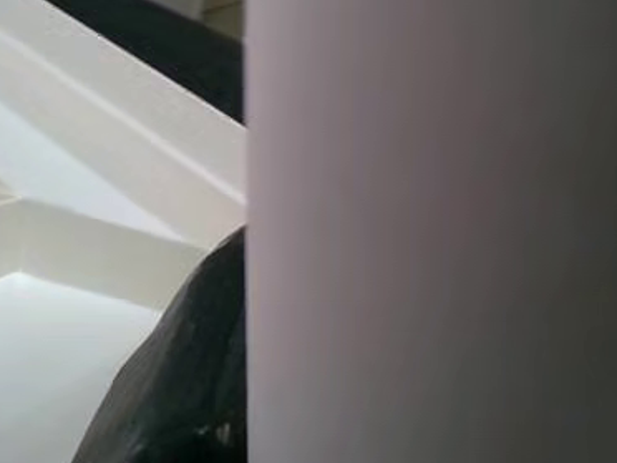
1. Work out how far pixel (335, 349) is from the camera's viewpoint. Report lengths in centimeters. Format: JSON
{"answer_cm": 6.4}
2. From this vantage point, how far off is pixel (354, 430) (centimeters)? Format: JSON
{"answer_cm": 6.5}
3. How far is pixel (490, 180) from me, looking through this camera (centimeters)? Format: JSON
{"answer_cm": 5.2}
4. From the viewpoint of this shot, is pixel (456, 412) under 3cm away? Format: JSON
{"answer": false}
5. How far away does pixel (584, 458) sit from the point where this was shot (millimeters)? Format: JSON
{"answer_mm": 62}
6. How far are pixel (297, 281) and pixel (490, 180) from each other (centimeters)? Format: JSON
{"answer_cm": 2.2}
